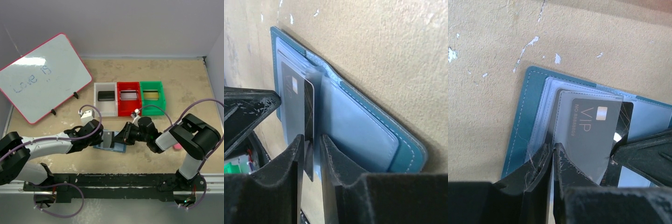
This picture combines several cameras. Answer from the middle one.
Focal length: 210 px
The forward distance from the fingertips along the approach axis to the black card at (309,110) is 0.007 metres.
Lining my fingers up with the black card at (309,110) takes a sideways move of 0.002 metres to the left.
